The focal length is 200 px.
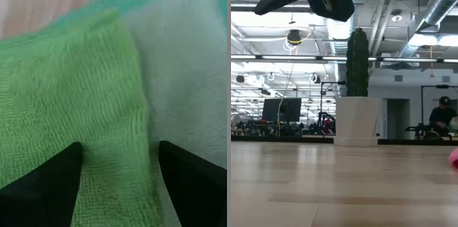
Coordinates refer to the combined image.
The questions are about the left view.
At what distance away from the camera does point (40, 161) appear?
115 mm

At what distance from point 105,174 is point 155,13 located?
0.09 m

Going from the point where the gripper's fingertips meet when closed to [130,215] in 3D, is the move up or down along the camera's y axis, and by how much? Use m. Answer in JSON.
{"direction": "down", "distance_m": 0.034}

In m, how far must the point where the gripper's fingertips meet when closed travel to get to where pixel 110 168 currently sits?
0.01

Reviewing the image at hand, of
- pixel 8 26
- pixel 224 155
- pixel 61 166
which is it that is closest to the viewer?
pixel 61 166

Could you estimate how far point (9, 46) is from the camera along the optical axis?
0.12m

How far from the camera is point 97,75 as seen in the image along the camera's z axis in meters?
0.11

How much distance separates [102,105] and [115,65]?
22mm

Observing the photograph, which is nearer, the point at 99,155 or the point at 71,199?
the point at 71,199

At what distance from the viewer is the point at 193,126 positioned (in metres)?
0.11

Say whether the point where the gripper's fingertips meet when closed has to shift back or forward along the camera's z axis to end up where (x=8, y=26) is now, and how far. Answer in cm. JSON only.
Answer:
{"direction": "forward", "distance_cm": 2.5}

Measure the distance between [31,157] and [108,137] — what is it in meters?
0.05

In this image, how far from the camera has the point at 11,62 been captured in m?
0.12

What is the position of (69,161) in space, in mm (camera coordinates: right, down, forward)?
(-18, 19, 80)

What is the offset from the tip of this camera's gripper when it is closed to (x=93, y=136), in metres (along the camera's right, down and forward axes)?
(-0.014, -0.007, 0.002)

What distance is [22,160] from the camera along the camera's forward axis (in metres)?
0.12

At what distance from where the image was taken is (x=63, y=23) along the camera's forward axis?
0.401 ft

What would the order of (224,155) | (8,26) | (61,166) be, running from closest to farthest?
(61,166) < (224,155) < (8,26)

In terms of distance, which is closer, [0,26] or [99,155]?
[99,155]

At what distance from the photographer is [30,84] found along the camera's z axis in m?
0.12

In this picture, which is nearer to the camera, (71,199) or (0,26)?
(71,199)

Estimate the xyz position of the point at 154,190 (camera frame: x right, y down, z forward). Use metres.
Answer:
(0.021, 0.041, 0.109)

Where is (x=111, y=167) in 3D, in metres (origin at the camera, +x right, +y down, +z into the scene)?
(-0.001, 0.029, 0.110)

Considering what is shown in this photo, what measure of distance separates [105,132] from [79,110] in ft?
0.06

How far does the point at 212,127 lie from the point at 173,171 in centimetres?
3.8

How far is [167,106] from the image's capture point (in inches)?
4.49

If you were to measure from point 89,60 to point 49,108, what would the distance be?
0.04m
